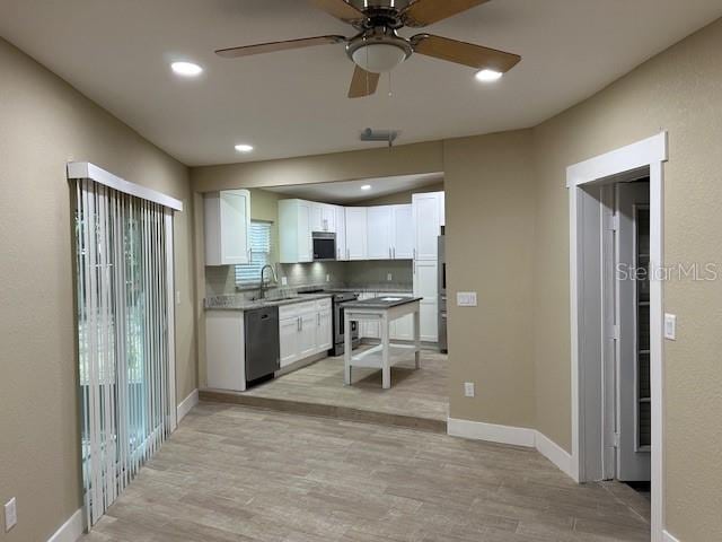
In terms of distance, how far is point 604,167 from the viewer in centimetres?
291

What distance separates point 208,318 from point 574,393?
3.82 m

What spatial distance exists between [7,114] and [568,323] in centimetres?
349

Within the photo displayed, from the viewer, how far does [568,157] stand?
11.0 feet

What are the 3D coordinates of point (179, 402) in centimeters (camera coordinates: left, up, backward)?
(180, -131, -477)

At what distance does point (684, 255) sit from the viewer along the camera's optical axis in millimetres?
2295

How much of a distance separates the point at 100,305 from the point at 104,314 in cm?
6

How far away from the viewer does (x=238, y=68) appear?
2.57 meters

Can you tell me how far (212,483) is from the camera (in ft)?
11.0

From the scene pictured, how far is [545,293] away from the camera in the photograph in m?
3.71

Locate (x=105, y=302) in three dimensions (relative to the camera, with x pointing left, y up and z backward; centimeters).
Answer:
(161, -20, -303)

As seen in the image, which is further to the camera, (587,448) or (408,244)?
(408,244)

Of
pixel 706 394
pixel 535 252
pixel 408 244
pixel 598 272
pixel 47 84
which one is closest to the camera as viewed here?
pixel 706 394

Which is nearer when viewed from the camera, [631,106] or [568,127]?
[631,106]

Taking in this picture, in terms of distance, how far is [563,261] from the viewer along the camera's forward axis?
3.44 metres

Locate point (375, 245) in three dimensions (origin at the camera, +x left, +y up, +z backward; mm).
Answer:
(-244, 440, -8320)

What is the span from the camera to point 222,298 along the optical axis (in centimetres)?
580

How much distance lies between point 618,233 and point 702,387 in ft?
4.34

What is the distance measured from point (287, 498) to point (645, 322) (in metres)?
2.69

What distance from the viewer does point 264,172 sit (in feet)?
16.3

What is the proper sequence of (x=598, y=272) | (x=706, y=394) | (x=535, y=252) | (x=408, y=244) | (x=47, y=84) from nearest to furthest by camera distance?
(x=706, y=394)
(x=47, y=84)
(x=598, y=272)
(x=535, y=252)
(x=408, y=244)

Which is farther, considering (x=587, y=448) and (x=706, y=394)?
(x=587, y=448)

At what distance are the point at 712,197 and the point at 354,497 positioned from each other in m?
2.62
